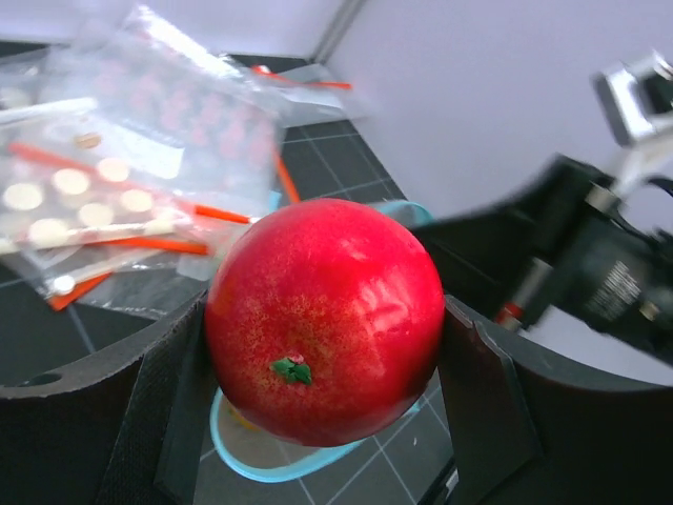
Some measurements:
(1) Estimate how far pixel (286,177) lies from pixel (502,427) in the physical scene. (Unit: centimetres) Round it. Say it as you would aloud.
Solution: fifty-five centimetres
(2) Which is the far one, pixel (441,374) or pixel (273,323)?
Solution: pixel (441,374)
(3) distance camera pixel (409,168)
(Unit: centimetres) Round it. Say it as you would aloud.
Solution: eighty-one centimetres
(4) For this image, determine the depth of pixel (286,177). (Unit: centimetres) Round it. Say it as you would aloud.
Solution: sixty centimetres
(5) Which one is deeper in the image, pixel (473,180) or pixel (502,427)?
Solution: pixel (473,180)
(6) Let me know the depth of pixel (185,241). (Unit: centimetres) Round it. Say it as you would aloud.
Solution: forty-five centimetres
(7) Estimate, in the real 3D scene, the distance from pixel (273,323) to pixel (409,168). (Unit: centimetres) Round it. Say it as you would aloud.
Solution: seventy-five centimetres
